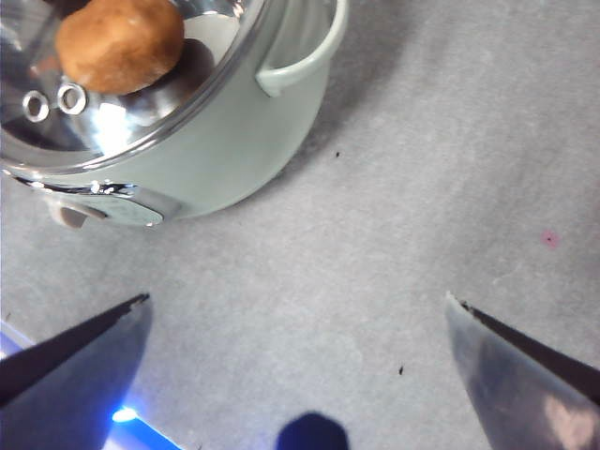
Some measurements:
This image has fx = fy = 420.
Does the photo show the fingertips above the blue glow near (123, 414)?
yes
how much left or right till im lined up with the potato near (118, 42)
left 12.3 cm
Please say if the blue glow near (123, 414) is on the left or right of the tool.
left
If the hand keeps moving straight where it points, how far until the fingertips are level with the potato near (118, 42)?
18.6 cm
